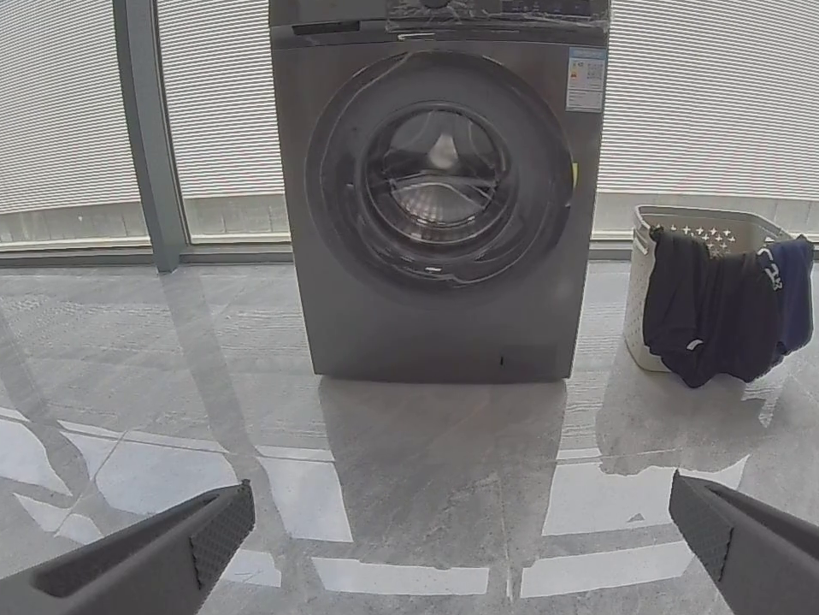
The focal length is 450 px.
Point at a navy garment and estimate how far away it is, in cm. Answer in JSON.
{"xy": [791, 255], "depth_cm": 82.3}
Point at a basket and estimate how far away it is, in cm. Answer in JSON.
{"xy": [728, 233], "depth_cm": 107.9}
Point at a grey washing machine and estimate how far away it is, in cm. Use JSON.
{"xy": [438, 100], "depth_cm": 73.8}
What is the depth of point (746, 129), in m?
1.511
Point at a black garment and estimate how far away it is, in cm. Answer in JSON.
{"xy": [711, 315], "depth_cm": 87.5}
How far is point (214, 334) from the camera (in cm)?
118.2
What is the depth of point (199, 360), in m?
1.065
